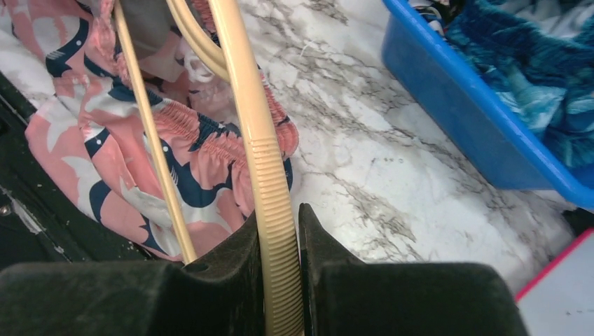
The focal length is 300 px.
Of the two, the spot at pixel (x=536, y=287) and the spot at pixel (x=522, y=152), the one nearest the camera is the spot at pixel (x=522, y=152).
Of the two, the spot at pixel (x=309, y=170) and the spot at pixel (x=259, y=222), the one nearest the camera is the spot at pixel (x=259, y=222).
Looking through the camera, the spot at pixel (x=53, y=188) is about 14.4 inches away.
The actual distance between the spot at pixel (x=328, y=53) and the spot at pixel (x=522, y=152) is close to 10.3 inches.
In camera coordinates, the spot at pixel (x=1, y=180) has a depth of 14.3 inches.
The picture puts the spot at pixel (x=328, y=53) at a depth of 16.5 inches.
